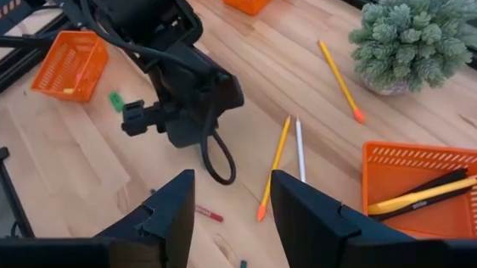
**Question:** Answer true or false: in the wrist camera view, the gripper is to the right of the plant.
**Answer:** False

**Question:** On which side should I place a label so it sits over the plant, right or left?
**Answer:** Right

